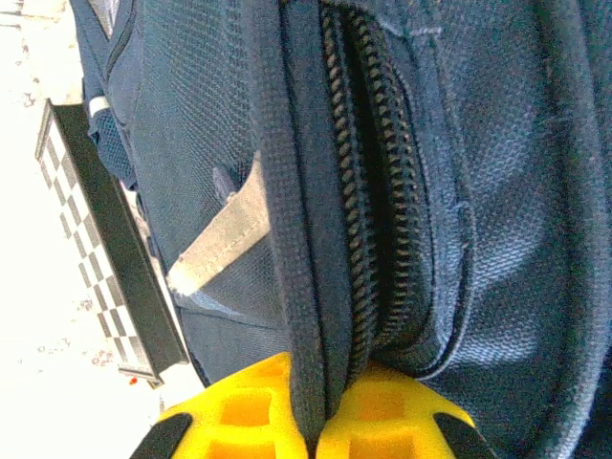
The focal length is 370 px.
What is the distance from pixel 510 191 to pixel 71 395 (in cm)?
75.8

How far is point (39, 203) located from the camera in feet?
2.009

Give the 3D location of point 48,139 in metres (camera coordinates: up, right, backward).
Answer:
(0.120, -0.341, -0.486)

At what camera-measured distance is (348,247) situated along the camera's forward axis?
0.064 metres

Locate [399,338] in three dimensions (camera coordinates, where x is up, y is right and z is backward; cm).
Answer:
(-2.3, 1.9, -7.7)

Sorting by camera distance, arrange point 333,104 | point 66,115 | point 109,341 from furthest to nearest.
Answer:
1. point 109,341
2. point 66,115
3. point 333,104

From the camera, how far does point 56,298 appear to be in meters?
0.618

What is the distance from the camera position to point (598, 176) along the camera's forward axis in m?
0.065

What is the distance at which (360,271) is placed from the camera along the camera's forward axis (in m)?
0.064

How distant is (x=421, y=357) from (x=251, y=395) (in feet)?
0.114

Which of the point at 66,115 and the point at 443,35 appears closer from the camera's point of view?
the point at 443,35

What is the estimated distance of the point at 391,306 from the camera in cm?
7.1

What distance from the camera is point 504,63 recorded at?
0.068 m

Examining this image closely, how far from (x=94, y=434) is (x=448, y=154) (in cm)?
78.8

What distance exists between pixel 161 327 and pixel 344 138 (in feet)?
1.489

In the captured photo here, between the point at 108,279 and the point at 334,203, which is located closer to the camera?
the point at 334,203

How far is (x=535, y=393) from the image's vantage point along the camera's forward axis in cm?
8.2

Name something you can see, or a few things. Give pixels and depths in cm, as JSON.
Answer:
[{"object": "black zipper teeth", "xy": [353, 191], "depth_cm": 6.2}]
